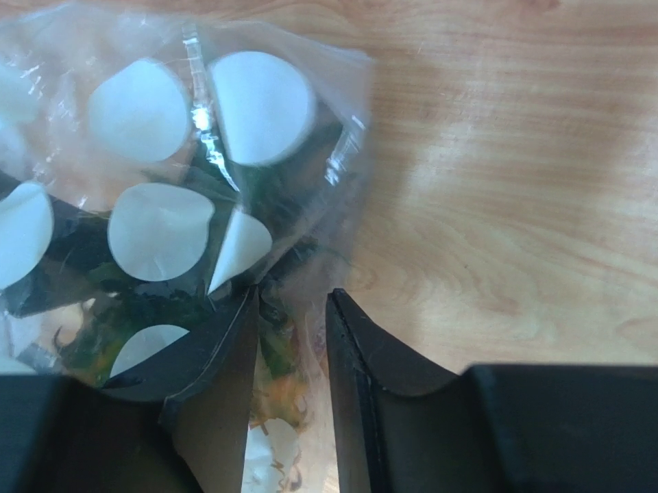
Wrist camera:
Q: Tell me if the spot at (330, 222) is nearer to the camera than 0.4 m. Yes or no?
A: Yes
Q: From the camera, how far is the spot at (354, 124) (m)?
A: 0.157 m.
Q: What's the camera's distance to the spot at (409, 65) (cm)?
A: It's 13.9 cm away.
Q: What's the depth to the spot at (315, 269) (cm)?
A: Looks like 17.0 cm.
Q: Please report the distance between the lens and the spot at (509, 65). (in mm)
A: Estimated at 127 mm.
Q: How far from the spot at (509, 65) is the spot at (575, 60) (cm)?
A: ~1.6 cm
